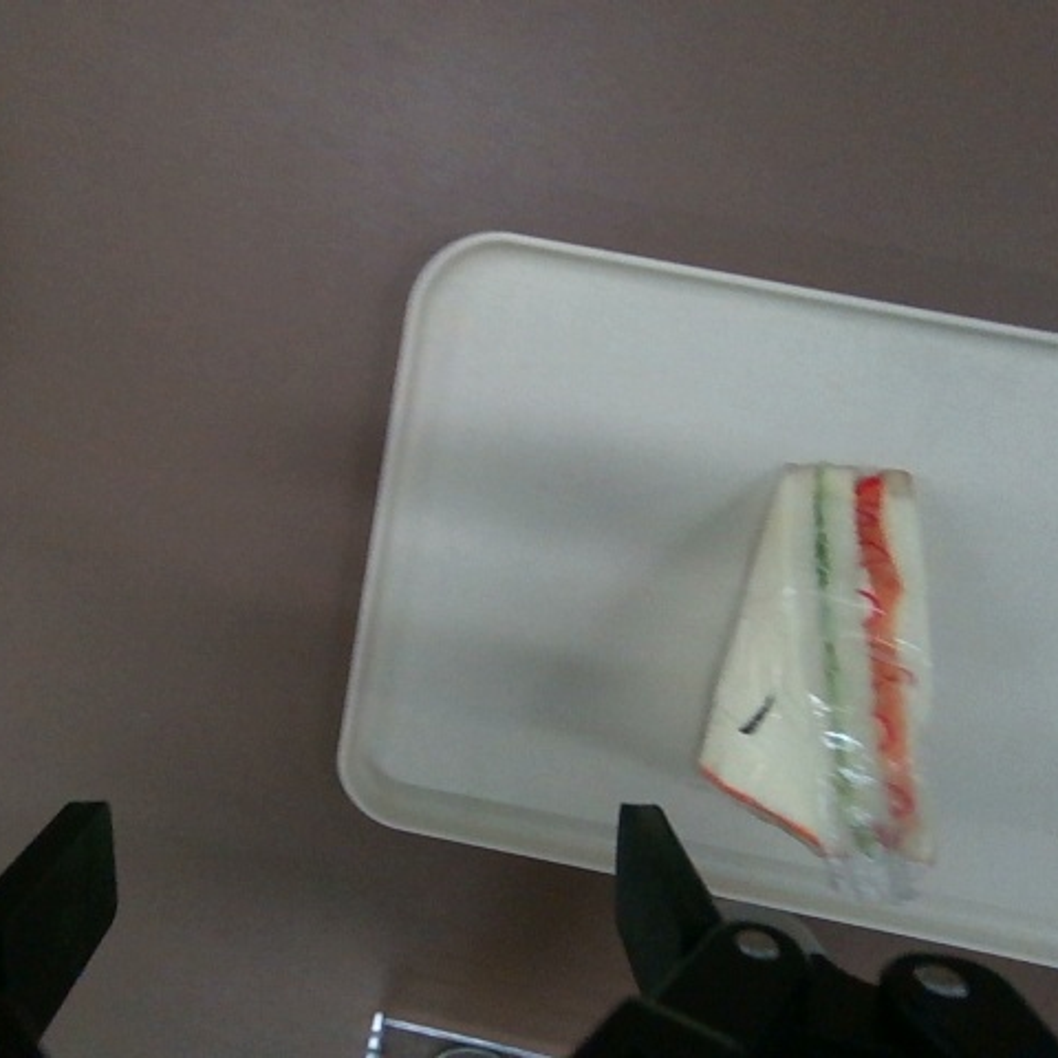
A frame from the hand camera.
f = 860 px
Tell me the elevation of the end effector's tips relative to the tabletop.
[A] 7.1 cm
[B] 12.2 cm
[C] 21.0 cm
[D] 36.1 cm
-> C
